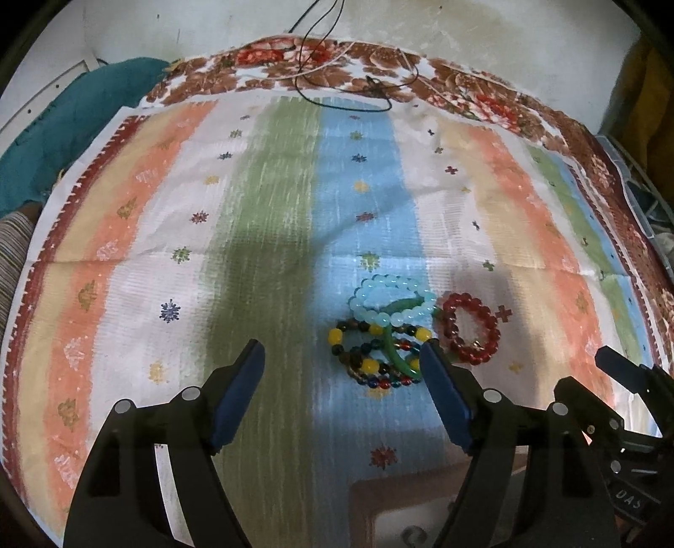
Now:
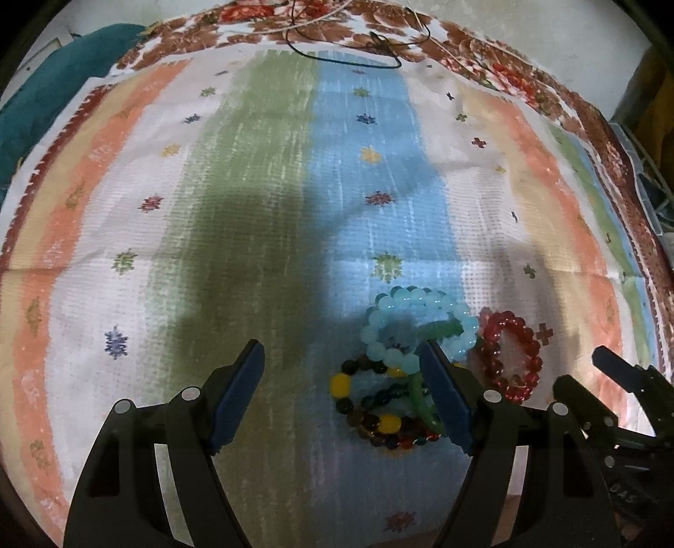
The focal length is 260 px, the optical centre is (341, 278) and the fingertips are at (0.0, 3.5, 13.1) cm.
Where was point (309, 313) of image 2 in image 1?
[314, 290]
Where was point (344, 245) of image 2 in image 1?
[339, 247]
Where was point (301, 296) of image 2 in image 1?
[309, 279]
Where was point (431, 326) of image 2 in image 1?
[402, 301]
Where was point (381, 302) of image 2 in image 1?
[365, 283]
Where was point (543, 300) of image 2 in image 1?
[500, 287]
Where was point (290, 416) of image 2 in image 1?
[298, 358]
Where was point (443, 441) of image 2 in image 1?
[415, 388]
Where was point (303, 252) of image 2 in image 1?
[311, 252]
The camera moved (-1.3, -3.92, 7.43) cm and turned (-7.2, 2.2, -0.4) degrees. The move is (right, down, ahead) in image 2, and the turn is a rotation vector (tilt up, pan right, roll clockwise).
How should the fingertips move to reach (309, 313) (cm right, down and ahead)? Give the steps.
Match in image 1: (314, 290)
Lens distortion: small
Without the rotation = (314, 290) rotated by (7.2, -2.2, 0.4) degrees = (304, 257)
Disparity in y = 257 - 313 = -56 px
Pixels from centre = 257 - 278 = -21 px
Depth = (focal length · move down - pixels from centre · move ahead) / disparity = (260 · (-3.92) - (-21) · 7.43) / (-56) = (-1019.2 - (-156.03)) / (-56) = -863.17 / (-56) = 15.4 cm
Right of the camera = (x - centre x) · depth / focal length = (309 - 341) · 15.4 / 260 = -1.9 cm
Down from the camera = (y - centre y) · depth / focal length = (313 - 278) · 15.4 / 260 = 2.1 cm
Offset = (right, down, depth) - fingertips = (-1.9, 2.1, 15.4) - (0.0, 3.5, 13.1) = (-1.9, -1.4, 2.3) cm
Between the fingers? no
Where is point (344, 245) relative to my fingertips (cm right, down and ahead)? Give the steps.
Match in image 1: (339, 247)
Lens distortion: small
Without the rotation = (339, 247) rotated by (7.2, -2.2, 0.4) degrees = (329, 213)
Disparity in y = 213 - 245 = -32 px
Pixels from centre = 213 - 278 = -65 px
Depth = (focal length · move down - pixels from centre · move ahead) / disparity = (260 · (-3.92) - (-65) · 7.43) / (-32) = (-1019.2 - (-482.95)) / (-32) = -536.25 / (-32) = 16.8 cm
Right of the camera = (x - centre x) · depth / focal length = (344 - 341) · 16.8 / 260 = 0.2 cm
Down from the camera = (y - centre y) · depth / focal length = (245 - 278) · 16.8 / 260 = -2.1 cm
Offset = (right, down, depth) - fingertips = (0.2, -2.1, 16.8) - (0.0, 3.5, 13.1) = (0.2, -5.6, 3.7) cm
Between the fingers? no
